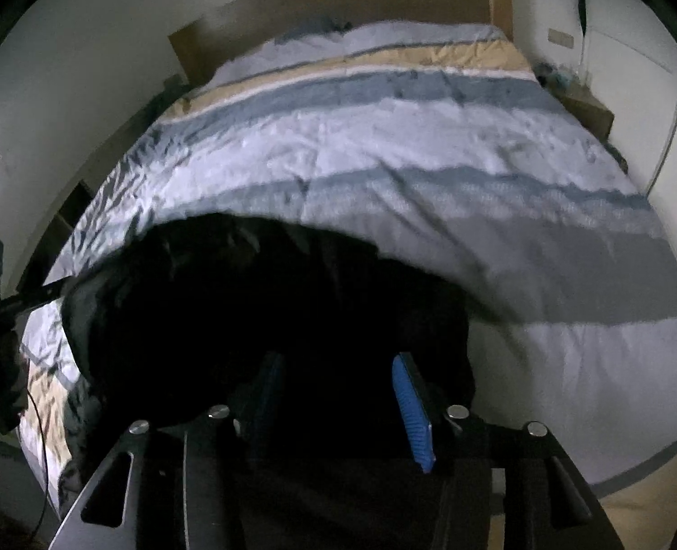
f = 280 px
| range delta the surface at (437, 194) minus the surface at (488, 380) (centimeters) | 14.8 |
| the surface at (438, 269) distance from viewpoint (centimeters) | 29.9 |
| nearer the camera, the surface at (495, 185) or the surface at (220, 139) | surface at (495, 185) |
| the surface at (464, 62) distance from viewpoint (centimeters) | 73.8 |
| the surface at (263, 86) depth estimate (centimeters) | 91.7 |
